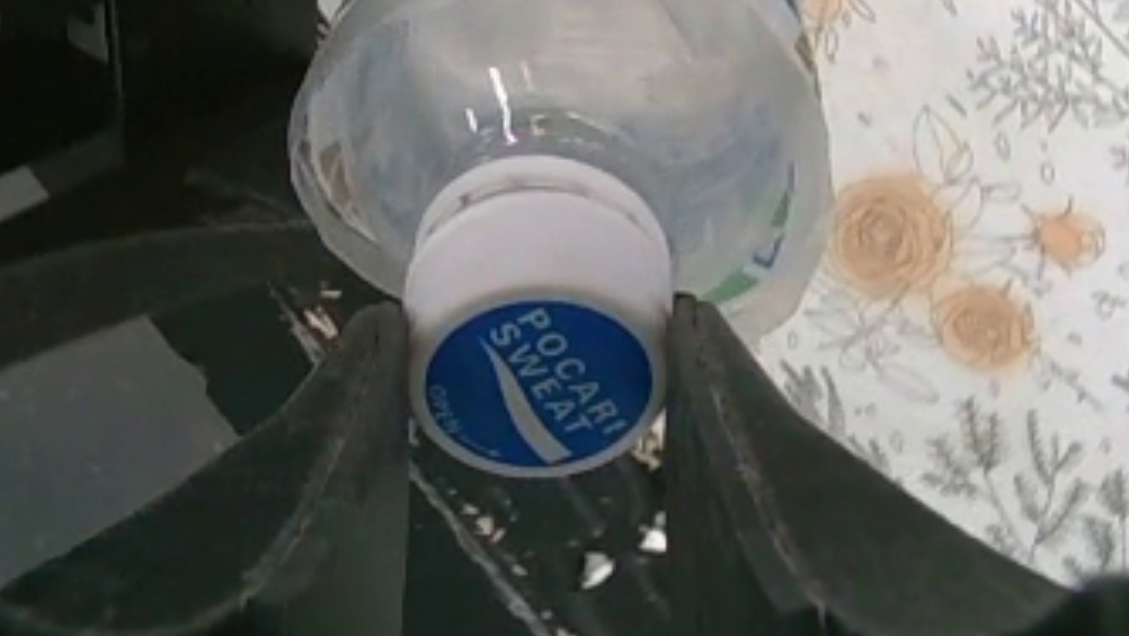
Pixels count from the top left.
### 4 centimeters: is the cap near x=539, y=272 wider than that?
no

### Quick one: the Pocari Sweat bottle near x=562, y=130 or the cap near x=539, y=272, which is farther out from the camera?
the Pocari Sweat bottle

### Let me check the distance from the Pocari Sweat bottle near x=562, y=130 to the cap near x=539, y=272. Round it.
~1 inch

